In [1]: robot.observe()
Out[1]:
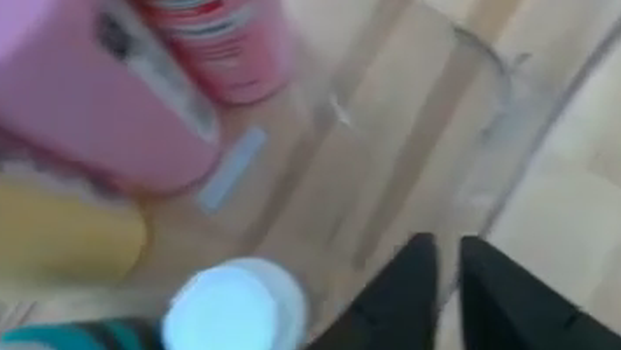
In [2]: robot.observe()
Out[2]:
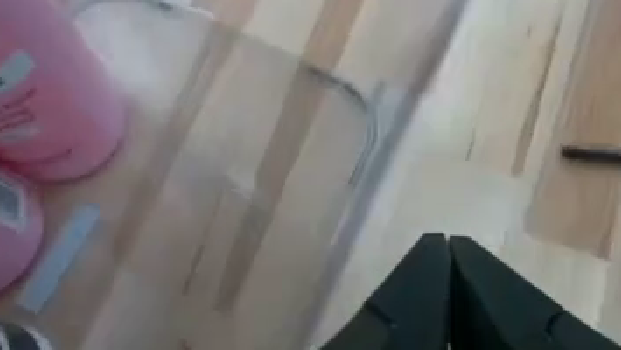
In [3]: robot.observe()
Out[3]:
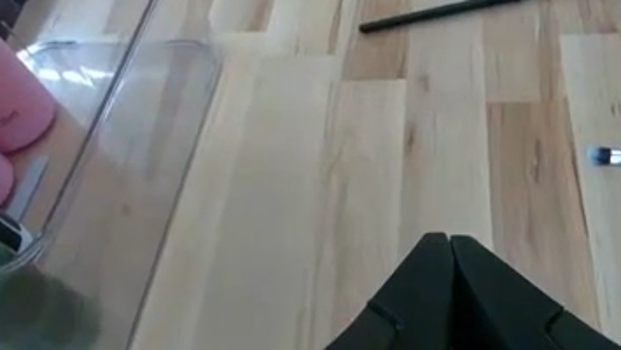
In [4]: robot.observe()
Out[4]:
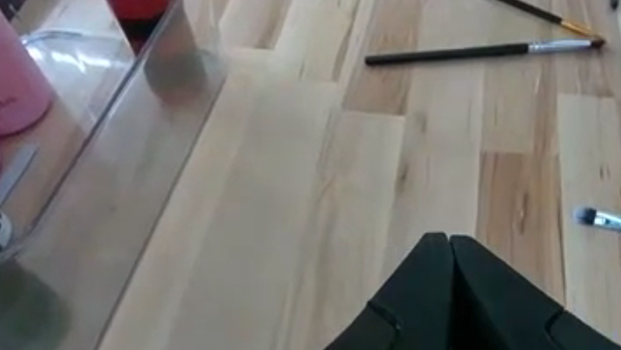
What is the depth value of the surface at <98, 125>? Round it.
23 centimetres.
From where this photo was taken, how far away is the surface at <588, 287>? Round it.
25 centimetres.
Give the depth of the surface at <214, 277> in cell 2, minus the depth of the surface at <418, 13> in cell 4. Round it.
-16 centimetres.
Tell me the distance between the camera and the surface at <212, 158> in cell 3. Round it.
32 centimetres.
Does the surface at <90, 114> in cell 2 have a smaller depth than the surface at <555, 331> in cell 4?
No.
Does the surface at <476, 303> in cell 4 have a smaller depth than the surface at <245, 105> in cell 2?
Yes.
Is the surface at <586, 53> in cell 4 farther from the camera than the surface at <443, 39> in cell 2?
Yes.
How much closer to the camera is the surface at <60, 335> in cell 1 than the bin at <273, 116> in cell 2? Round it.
7 centimetres.
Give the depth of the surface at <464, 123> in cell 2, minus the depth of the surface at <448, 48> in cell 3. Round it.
-9 centimetres.
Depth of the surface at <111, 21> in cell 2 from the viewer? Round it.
26 centimetres.
